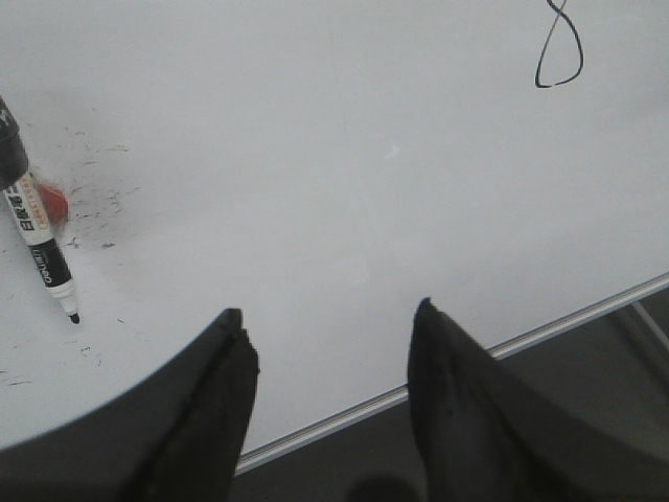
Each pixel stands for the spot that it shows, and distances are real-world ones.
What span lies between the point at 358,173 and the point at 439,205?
75mm

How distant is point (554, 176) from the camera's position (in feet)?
1.39

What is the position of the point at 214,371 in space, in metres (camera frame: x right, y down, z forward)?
(-0.021, 0.025, 0.090)

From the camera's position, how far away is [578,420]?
7.5cm

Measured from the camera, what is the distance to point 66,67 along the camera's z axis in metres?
0.29

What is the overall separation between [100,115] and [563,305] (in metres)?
0.42

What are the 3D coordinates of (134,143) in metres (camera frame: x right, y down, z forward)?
(-0.122, -0.051, 0.312)

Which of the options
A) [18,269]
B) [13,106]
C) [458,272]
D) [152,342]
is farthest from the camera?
[458,272]

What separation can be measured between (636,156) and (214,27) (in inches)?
14.25

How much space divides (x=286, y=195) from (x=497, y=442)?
0.966 feet

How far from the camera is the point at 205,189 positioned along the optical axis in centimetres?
33.8

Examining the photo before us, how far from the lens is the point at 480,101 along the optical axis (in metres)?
0.38

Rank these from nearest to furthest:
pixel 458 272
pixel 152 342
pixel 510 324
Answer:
1. pixel 152 342
2. pixel 458 272
3. pixel 510 324

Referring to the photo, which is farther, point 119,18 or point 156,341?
point 156,341

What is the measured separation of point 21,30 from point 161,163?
9.9 centimetres

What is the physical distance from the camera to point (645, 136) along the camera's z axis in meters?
0.44

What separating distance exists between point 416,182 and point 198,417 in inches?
12.82

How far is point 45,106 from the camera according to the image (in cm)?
28.9

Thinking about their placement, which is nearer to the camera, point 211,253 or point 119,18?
point 119,18

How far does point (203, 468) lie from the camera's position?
83mm

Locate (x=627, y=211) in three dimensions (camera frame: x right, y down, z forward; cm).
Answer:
(26.3, -1.4, 46.5)

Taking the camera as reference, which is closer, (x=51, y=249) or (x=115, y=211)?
(x=51, y=249)

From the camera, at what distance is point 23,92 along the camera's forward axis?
0.928 feet
